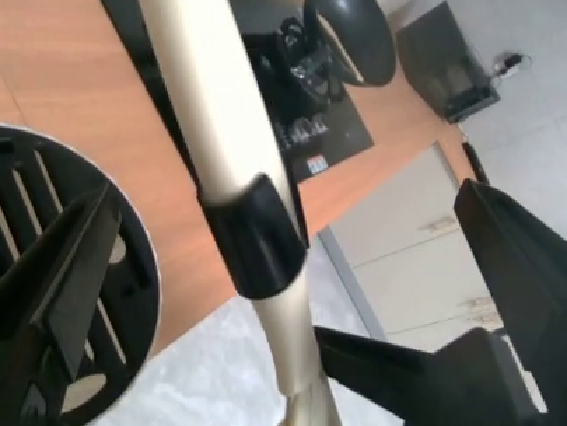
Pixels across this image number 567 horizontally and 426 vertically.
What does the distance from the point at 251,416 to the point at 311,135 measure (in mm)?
1228

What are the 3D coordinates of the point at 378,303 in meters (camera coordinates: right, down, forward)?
(0.471, 0.452, 2.320)

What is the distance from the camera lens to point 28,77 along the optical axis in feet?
1.49

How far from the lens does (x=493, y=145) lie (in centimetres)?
206.2

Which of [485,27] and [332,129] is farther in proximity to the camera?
[485,27]

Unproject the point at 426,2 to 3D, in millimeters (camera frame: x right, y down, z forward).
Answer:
(542, -807, 1784)

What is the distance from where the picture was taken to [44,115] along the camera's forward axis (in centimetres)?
45.1

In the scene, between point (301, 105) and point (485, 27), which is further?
point (485, 27)

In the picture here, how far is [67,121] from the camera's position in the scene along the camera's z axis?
47.3cm

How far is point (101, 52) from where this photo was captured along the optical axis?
0.55m

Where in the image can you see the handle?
(228, 143)

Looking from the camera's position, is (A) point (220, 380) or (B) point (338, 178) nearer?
(B) point (338, 178)

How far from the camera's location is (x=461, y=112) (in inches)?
72.99

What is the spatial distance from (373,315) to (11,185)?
228.2cm

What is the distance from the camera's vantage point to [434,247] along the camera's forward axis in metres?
2.12

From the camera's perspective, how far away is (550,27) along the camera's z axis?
1874mm

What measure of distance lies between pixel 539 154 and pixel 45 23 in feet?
6.66

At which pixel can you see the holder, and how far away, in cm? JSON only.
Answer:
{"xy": [143, 264], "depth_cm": 23.3}

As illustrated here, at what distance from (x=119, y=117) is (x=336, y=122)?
1.827 feet
